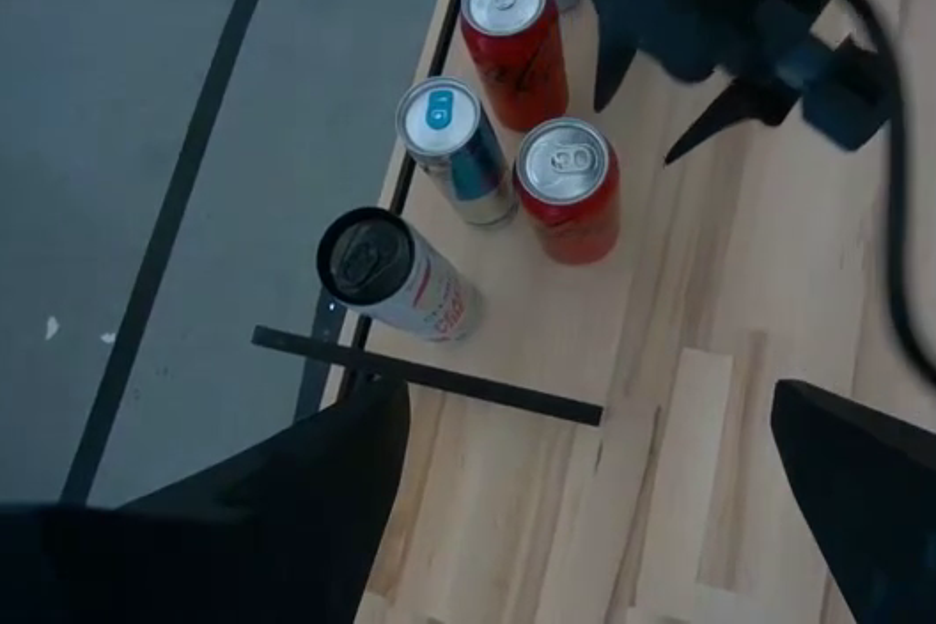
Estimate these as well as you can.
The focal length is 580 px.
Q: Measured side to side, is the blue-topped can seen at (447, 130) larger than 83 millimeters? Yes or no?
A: No
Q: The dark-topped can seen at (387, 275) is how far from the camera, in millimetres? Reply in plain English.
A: The camera depth at the dark-topped can seen at (387, 275) is 299 millimeters.
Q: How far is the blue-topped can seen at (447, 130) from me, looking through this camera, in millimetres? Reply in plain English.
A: Looking through the camera, the blue-topped can seen at (447, 130) is about 337 millimeters away.
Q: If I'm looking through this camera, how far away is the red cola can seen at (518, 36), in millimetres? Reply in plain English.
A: Looking through the camera, the red cola can seen at (518, 36) is about 360 millimeters away.
